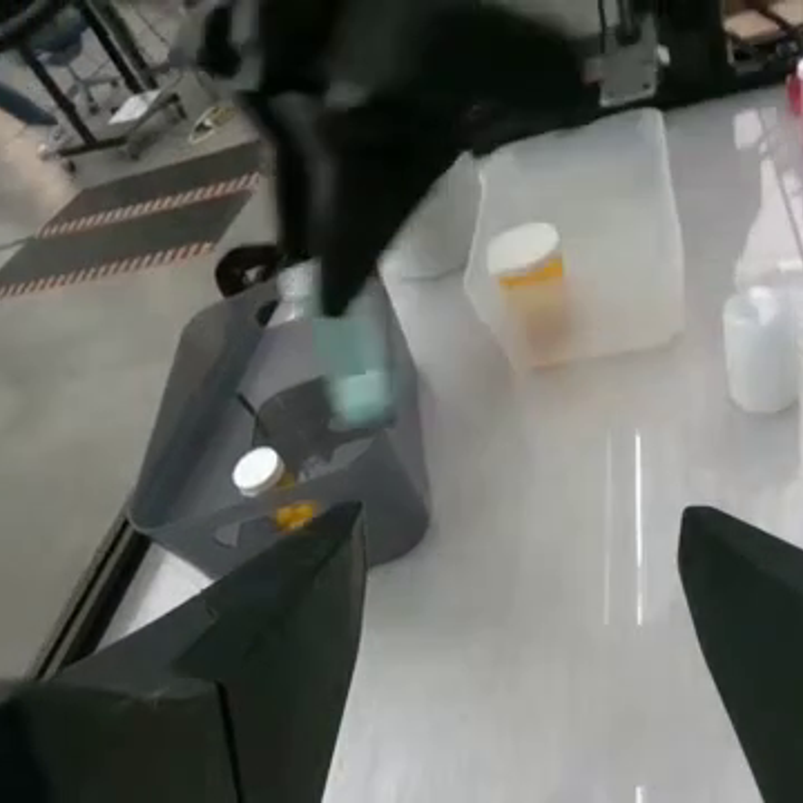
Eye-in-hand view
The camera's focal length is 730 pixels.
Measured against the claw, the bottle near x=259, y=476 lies left.
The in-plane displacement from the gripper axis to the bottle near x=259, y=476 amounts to 11.6 cm to the left and 10.6 cm down.
